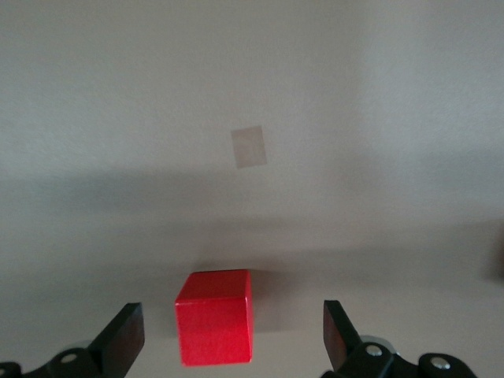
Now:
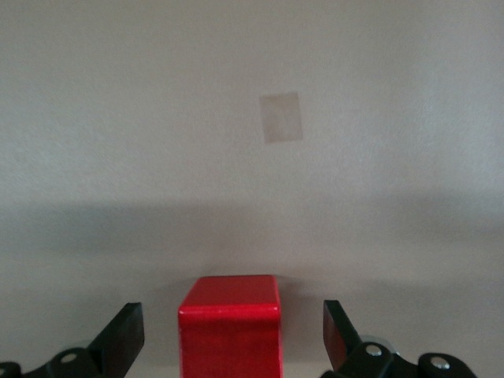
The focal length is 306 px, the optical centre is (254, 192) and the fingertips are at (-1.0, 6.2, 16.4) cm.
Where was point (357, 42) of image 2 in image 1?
[308, 81]
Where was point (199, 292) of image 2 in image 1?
[191, 286]
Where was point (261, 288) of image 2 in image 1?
[239, 282]
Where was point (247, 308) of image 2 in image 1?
[227, 299]
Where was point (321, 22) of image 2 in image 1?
[279, 66]
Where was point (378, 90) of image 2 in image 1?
[327, 121]
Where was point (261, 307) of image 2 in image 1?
[237, 298]
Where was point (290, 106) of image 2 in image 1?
[255, 138]
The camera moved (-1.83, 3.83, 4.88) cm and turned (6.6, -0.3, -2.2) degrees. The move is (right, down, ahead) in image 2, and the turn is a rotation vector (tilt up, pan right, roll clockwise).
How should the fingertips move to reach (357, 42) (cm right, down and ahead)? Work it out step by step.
Same point in image 1: (308, 81)
Lens distortion: small
Corrected for the turn = (308, 81) rotated by (-6.6, 0.3, 2.2) degrees = (311, 121)
Parallax in y = 121 - 42 = 79 px
Pixels from centre = 121 - 192 = -71 px
Depth = (focal length × move down - pixels from centre × move ahead) / parallax = (306 × 3.83 - (-71) × 4.88) / 79 = (1171.98 - (-346.48)) / 79 = 1518.46 / 79 = 19.2 cm
Right of the camera = (x - centre x) × depth / focal length = (357 - 254) × 19.2 / 306 = 6.5 cm
Down from the camera = (y - centre y) × depth / focal length = (42 - 192) × 19.2 / 306 = -9.4 cm
From the fingertips = (right, down, depth) - fingertips = (6.5, -9.4, 19.2) - (-1.0, 6.2, 16.4) = (7.5, -15.6, 2.8) cm
Between the fingers? no
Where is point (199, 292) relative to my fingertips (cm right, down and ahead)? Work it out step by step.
Same point in image 1: (191, 286)
Lens distortion: small
Corrected for the turn = (191, 286) rotated by (-6.6, 0.3, 2.2) degrees = (186, 323)
Parallax in y = 323 - 292 = 31 px
Pixels from centre = 323 - 192 = 131 px
Depth = (focal length × move down - pixels from centre × move ahead) / parallax = (306 × 3.83 - 131 × 4.88) / 31 = (1171.98 - 639.28) / 31 = 532.7 / 31 = 17.2 cm
Right of the camera = (x - centre x) × depth / focal length = (199 - 254) × 17.2 / 306 = -3.1 cm
Down from the camera = (y - centre y) × depth / focal length = (292 - 192) × 17.2 / 306 = 5.6 cm
From the fingertips = (right, down, depth) - fingertips = (-3.1, 5.6, 17.2) - (-1.0, 6.2, 16.4) = (-2.1, -0.6, 0.8) cm
Between the fingers? maybe
